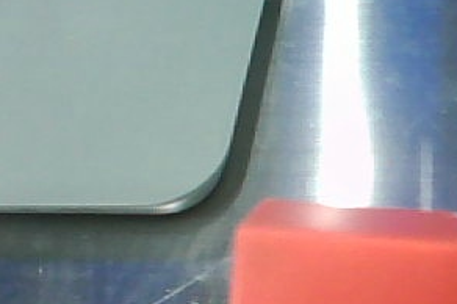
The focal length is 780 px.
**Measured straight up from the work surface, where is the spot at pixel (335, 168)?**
0.0 cm

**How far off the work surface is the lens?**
28.1 cm

